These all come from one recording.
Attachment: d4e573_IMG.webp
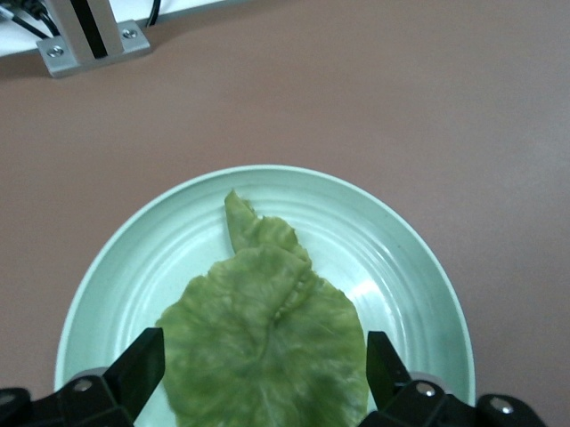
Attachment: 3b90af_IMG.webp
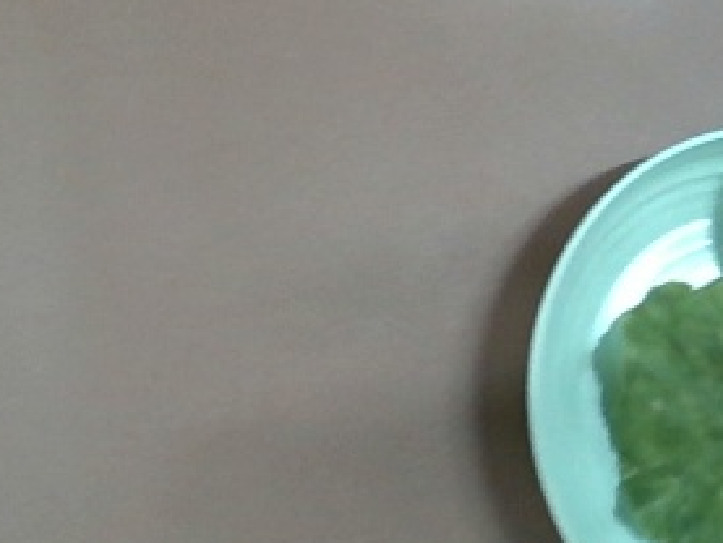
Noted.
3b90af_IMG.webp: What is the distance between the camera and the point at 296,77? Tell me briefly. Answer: The depth at the point at 296,77 is 36.9 cm.
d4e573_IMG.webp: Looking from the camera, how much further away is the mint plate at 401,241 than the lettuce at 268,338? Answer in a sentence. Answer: The depth of the mint plate at 401,241 minus the depth of the lettuce at 268,338 comes out to 2.8 cm.
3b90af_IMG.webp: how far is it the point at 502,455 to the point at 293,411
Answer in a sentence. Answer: The point at 502,455 and the point at 293,411 are 7.8 cm apart.
